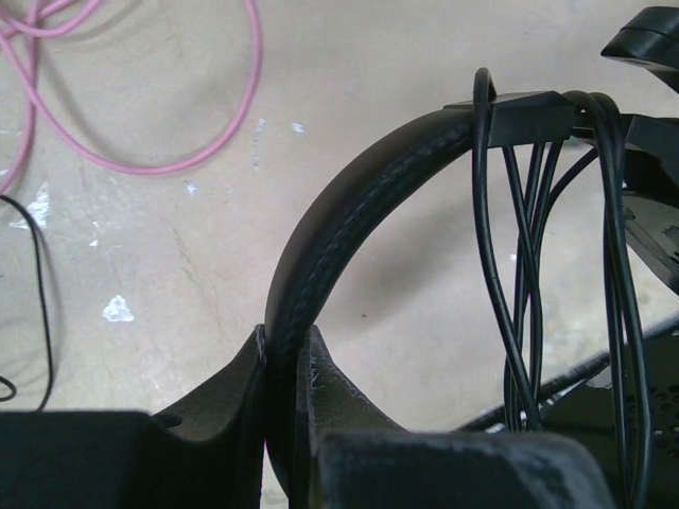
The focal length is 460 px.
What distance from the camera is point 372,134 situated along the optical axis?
0.276m

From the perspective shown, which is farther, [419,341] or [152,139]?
[419,341]

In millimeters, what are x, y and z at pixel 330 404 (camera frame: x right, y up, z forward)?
(-2, -28, 84)

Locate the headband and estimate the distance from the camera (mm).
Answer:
(337, 203), 117 mm

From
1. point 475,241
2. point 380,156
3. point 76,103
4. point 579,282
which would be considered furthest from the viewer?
point 579,282

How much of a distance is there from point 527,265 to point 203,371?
0.205m

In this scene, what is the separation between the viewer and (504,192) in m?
0.299

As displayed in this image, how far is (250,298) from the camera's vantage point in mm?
279

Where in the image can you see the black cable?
[523, 265]

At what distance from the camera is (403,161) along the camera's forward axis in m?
0.112

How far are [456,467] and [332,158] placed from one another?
0.253 m

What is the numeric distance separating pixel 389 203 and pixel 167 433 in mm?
85

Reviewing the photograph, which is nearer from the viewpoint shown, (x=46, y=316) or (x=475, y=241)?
(x=46, y=316)

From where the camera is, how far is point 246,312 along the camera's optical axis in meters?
0.280

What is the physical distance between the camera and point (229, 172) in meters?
0.263

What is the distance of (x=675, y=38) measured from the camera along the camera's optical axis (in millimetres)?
107

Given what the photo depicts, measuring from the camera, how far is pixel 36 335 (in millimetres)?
257

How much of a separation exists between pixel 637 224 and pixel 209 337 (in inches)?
8.89

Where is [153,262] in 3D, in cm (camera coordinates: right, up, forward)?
(-11.0, -0.5, 26.3)
